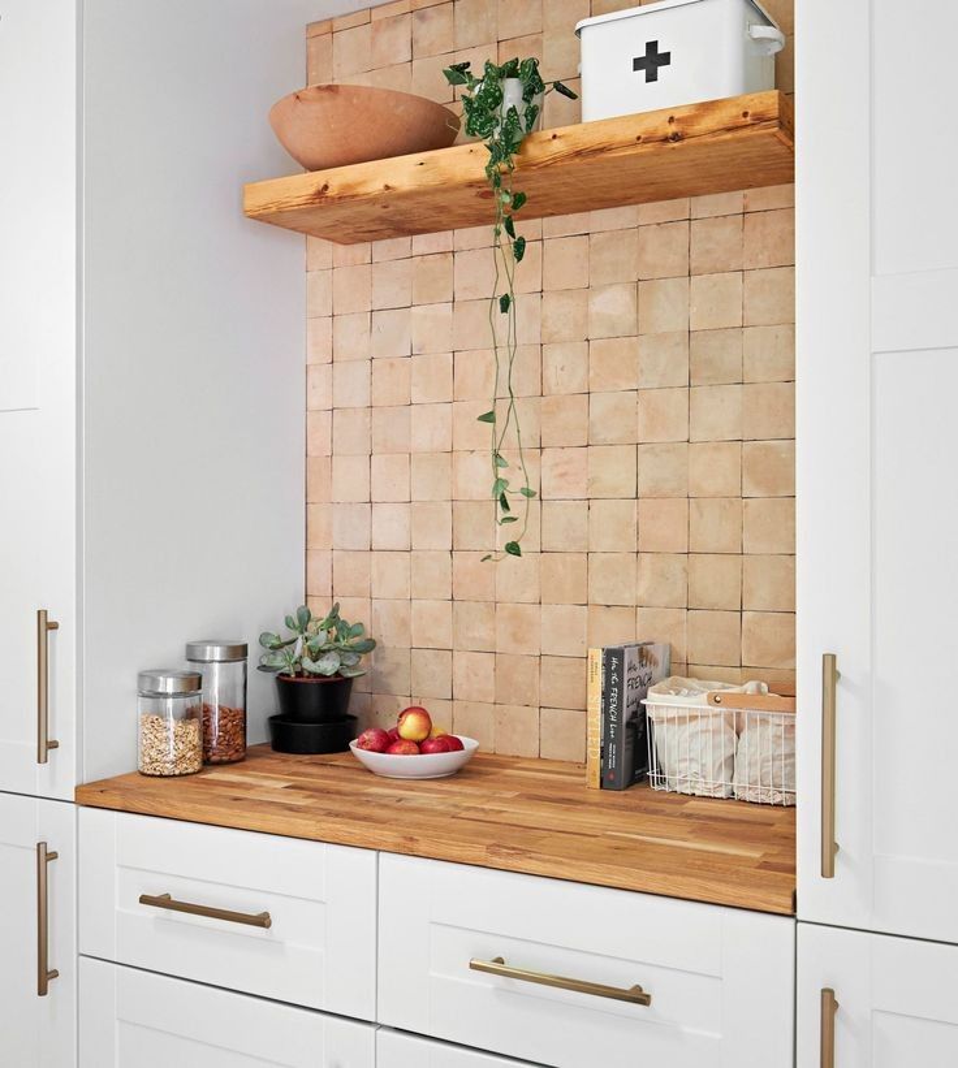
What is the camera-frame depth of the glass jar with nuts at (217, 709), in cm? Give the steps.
Edges: (216, 640), (216, 765)
Actual size parallel to the image plane ≈ 23.2 cm
Apparent size = 765 − 640 = 125 px
Focal length ≈ 1170 px
Depth = focal length × actual size ÷ apparent size = 1170 × 23.2 ÷ 125 = 217.2 cm
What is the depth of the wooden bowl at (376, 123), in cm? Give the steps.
Edges: (278, 140), (450, 109)
Actual size parallel to the image plane ≈ 32.4 cm
Apparent size = √((450 − 278)² + (140 − 109)²) = 175 px
Depth = focal length × actual size ÷ apparent size = 1170 × 32.4 ÷ 175 = 216.6 cm
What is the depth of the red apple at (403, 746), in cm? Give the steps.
Edges: (387, 747), (419, 753)
Actual size parallel to the image plane ≈ 5.7 cm
Apparent size = √((419 − 387)² + (753 − 747)²) = 33 px
Depth = focal length × actual size ÷ apparent size = 1170 × 5.7 ÷ 33 = 202.1 cm
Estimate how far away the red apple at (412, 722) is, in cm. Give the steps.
Edges: (416, 705), (416, 743)
Actual size parallel to the image plane ≈ 6.6 cm
Apparent size = 743 − 705 = 38 px
Depth = focal length × actual size ÷ apparent size = 1170 × 6.6 ÷ 38 = 203.2 cm
